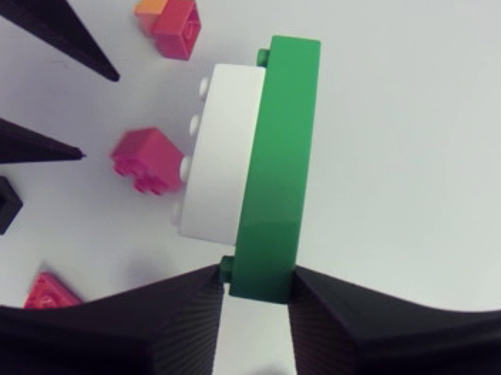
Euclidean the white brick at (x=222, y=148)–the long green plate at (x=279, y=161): 0.022 m
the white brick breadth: 0.022 m
